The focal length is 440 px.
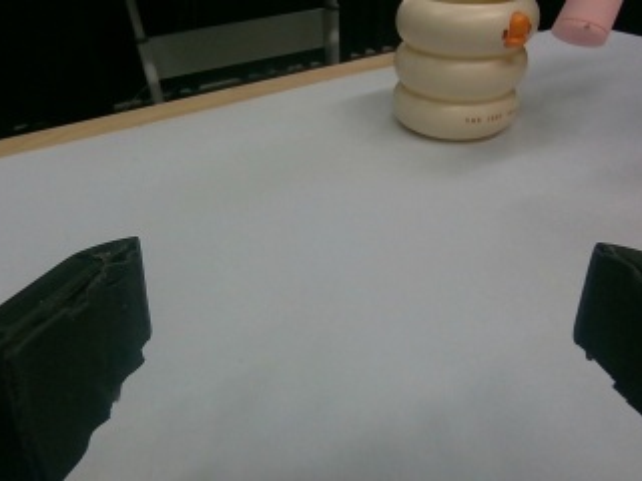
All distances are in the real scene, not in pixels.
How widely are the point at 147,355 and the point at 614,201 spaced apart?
29.4 cm

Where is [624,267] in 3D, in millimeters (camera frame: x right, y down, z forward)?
(53, 5, 75)

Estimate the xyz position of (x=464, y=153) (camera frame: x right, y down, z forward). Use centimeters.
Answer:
(11.1, -6.7, 33.6)

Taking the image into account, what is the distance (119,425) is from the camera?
0.176 metres

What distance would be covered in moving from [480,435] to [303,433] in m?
0.068

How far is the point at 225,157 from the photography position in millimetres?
348

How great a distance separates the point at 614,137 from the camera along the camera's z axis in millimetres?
347

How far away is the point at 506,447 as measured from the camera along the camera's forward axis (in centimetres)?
16.3

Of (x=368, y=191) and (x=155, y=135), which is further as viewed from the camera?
(x=155, y=135)

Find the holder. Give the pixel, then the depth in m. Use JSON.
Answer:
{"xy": [464, 67], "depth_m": 0.310}

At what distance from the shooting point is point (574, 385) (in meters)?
0.182

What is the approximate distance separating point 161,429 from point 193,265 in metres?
0.098

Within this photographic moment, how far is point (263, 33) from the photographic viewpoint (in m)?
1.699

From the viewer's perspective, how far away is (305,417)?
0.577 feet

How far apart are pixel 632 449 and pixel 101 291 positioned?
19.0cm

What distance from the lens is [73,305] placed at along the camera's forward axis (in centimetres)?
6.4

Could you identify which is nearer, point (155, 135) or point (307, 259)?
point (307, 259)
